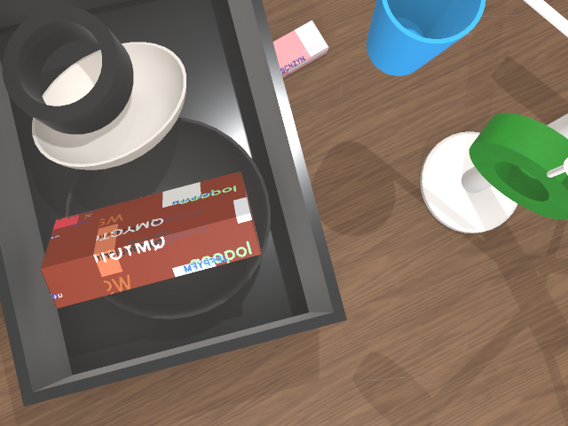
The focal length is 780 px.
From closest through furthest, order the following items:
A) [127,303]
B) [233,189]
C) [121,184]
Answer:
[233,189]
[127,303]
[121,184]

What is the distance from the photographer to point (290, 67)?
0.804m

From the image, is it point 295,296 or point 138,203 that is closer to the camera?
point 138,203

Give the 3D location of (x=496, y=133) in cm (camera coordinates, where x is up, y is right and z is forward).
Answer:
(3.9, 10.5, 38.5)

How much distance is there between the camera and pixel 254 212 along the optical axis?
0.766 m

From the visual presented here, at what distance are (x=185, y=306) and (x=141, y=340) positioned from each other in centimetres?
6.8

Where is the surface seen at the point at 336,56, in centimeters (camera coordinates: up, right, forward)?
(16.8, 5.7, 83.2)

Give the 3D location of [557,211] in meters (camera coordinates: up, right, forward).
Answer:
(0.001, 0.141, 0.400)

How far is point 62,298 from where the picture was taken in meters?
0.628

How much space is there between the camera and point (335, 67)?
831 millimetres

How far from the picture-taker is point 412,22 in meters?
0.586

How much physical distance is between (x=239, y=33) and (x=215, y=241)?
26.9 centimetres

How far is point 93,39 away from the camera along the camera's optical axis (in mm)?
710

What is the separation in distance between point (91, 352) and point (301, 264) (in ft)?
0.737

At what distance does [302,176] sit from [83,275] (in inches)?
7.61

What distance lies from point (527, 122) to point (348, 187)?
44.1cm

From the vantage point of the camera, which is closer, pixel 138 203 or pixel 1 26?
pixel 138 203

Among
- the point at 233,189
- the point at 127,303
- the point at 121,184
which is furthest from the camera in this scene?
the point at 121,184

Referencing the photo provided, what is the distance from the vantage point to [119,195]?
77.9 centimetres

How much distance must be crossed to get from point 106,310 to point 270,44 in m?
0.315

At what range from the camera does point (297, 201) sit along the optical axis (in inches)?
26.55

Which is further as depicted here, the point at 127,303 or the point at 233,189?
the point at 127,303

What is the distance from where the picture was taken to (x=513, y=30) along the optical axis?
0.854 m
